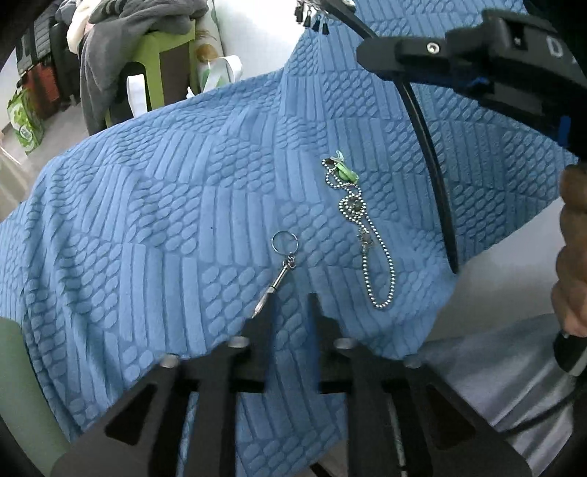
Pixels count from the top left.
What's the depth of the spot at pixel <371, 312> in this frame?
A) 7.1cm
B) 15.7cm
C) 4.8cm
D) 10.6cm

B) 15.7cm

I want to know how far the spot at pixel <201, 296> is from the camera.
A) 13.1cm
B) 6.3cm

A) 13.1cm

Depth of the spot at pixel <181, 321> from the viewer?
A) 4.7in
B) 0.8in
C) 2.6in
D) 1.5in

A) 4.7in

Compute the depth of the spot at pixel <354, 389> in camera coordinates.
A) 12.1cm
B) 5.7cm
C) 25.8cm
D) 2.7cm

B) 5.7cm

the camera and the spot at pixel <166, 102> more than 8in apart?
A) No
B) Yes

B) Yes

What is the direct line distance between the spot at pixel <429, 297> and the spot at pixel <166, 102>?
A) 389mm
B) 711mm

B) 711mm

